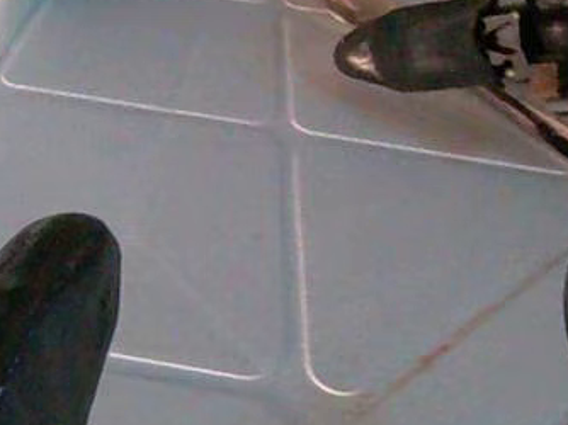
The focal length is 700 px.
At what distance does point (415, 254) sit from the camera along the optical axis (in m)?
0.187

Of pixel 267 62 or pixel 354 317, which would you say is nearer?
pixel 354 317

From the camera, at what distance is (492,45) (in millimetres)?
216

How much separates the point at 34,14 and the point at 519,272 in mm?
219

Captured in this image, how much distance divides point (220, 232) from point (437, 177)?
0.072m

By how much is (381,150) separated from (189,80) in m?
0.077

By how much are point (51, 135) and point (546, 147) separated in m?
0.162

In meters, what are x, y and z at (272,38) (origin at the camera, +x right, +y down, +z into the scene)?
(-0.004, -0.071, 0.283)

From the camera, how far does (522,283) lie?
0.594 feet

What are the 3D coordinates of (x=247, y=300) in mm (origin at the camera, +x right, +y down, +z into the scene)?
(-9, 22, 170)

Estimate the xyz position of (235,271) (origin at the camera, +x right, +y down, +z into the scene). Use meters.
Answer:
(-0.012, 0.015, 0.177)

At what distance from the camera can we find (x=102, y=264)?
94 millimetres

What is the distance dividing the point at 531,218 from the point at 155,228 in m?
0.108

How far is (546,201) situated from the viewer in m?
0.209

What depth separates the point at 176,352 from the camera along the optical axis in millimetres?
156

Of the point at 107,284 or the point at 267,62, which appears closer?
the point at 107,284

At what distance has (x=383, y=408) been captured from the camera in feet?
0.486

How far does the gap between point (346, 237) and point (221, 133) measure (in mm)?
61

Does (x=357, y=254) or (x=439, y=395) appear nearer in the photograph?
(x=439, y=395)

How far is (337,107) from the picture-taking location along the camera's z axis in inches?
9.56

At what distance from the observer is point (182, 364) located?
154mm

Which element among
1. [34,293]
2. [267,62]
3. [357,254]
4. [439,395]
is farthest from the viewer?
[267,62]

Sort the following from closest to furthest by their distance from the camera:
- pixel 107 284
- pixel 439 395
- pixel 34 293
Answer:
pixel 34 293, pixel 107 284, pixel 439 395
